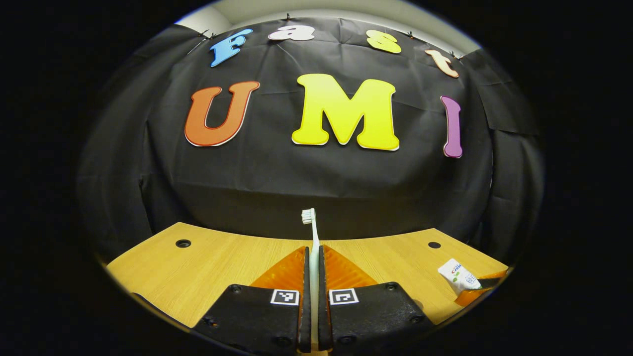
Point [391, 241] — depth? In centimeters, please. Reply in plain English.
The z-distance from the camera to point [391, 241] is 44.9 cm.
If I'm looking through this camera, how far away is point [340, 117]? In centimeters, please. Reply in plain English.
The distance from the camera to point [340, 117] is 44.3 cm.
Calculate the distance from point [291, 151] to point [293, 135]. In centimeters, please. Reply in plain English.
In the real scene, point [291, 151] and point [293, 135] are separated by 5.4 cm, point to point.
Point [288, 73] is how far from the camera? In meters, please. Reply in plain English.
From the lens, point [288, 73] is about 0.434 m away.
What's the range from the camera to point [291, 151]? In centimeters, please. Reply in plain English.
The estimated depth of point [291, 151] from the camera is 44.3 cm.
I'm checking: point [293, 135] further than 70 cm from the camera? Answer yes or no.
no
